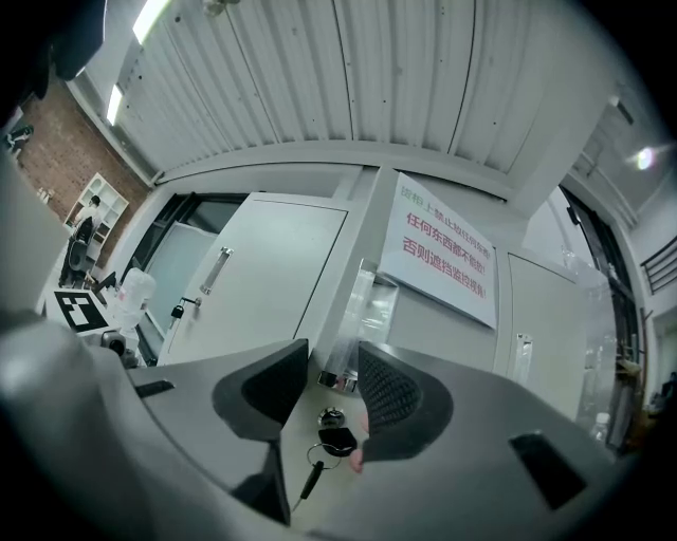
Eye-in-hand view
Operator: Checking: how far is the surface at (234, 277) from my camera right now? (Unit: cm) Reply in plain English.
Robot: The estimated depth of the surface at (234, 277) from the camera is 27.7 centimeters.
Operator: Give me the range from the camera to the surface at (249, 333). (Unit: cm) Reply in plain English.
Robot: The surface at (249, 333) has a depth from the camera of 22.5 centimeters.
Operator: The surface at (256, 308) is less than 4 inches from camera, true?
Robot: No
